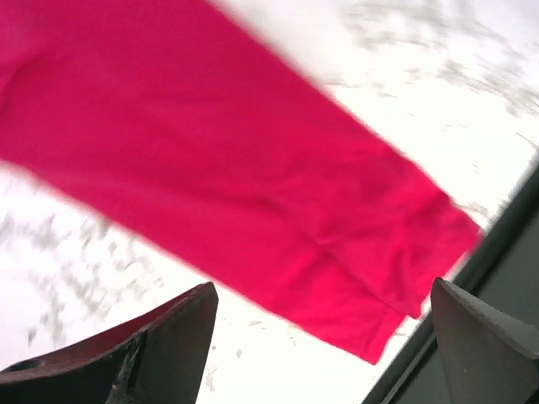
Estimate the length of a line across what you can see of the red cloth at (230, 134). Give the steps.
Real size ~ 18.4 cm
Edges: (165, 248), (275, 56)
Apparent size = sqrt((275 - 165)**2 + (248 - 56)**2) = 221 px
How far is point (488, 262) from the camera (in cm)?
38.4
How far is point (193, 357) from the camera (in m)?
0.124
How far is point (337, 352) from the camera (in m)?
0.390
